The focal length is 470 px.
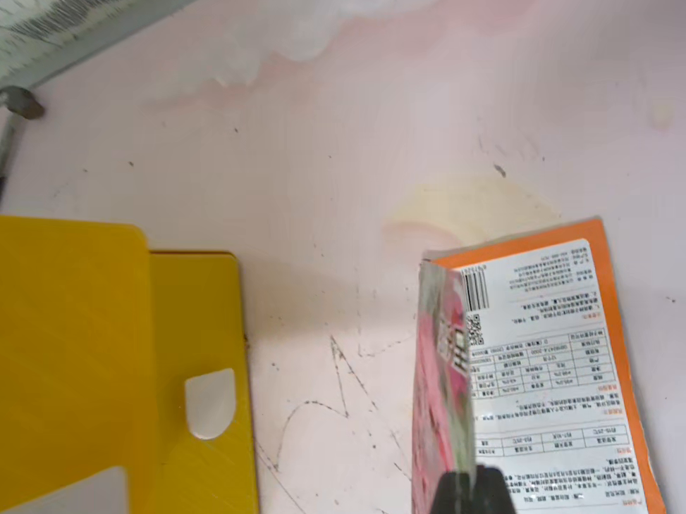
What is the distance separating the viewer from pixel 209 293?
0.35 m

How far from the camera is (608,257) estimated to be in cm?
22.2

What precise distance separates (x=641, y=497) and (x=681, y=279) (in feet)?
0.34

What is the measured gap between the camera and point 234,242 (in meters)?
0.39

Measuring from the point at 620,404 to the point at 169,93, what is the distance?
40.0 cm

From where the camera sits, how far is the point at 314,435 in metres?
0.34

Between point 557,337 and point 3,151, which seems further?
point 3,151

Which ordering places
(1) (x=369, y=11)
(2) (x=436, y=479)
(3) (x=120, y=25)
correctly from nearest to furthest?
(2) (x=436, y=479), (1) (x=369, y=11), (3) (x=120, y=25)

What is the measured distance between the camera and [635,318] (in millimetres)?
215

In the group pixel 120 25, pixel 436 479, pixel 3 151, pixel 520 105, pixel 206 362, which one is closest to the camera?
pixel 436 479

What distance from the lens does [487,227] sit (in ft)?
0.86

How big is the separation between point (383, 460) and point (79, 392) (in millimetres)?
190

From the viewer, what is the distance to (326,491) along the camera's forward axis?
0.34 metres

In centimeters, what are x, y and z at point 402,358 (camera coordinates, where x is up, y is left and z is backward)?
(-5.8, -4.0, -29.9)

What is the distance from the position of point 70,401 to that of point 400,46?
24.1 cm

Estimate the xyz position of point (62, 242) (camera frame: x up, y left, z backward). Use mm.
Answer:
(5, 82, -173)

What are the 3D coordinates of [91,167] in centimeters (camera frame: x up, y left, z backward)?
(7.7, 21.3, -49.2)

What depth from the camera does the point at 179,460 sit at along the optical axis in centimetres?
32.3

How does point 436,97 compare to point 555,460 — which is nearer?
point 555,460

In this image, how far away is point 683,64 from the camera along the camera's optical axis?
0.20 m

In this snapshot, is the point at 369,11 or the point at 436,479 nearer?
the point at 436,479

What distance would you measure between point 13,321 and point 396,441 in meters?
0.21

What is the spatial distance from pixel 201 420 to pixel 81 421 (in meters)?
0.17
